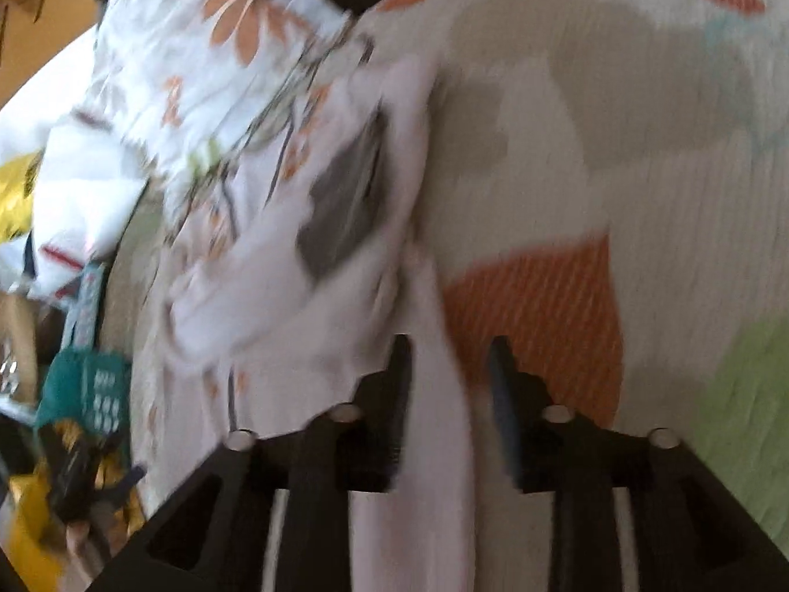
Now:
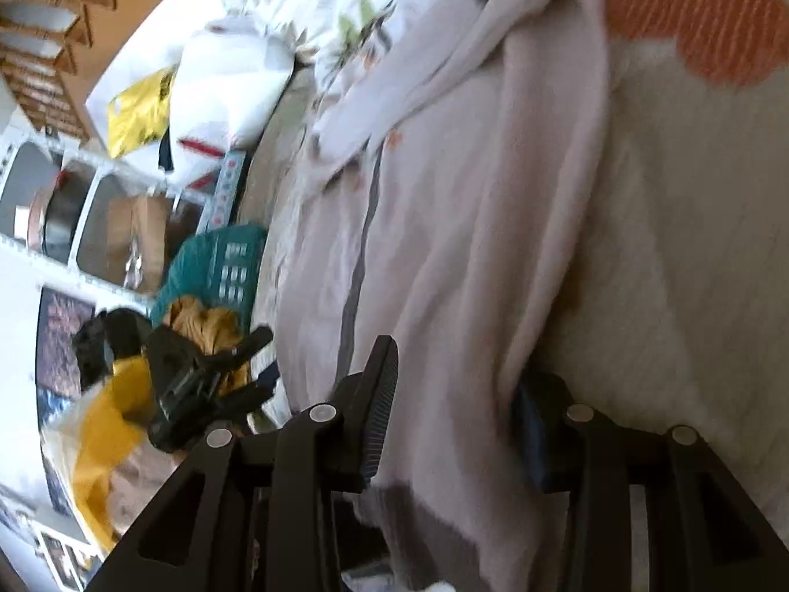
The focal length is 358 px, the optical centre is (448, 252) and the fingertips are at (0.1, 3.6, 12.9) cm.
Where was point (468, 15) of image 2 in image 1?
[298, 291]
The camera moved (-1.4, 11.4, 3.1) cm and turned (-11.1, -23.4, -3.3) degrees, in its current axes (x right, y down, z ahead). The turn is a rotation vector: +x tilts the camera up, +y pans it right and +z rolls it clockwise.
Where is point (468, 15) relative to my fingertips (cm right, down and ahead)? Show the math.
Same point in image 1: (298, 291)
Lens distortion: too large to triangulate
Depth ≈ 16.8 cm
Right of the camera ≈ 1.1 cm
Down from the camera ≈ -13.2 cm
Offset = (right, down, depth) - fingertips = (1.1, -13.2, 16.8) - (0.1, 3.6, 12.9) = (1.0, -16.8, 3.9) cm
If I closed now, would that point be between the fingertips? no
